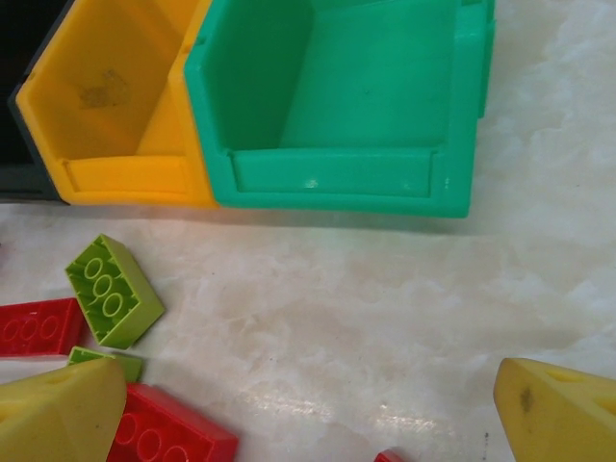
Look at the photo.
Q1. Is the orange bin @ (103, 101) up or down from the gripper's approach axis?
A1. up

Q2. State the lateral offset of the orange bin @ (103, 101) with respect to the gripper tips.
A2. 13.9 cm left

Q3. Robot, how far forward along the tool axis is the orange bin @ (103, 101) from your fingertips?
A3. 20.1 cm

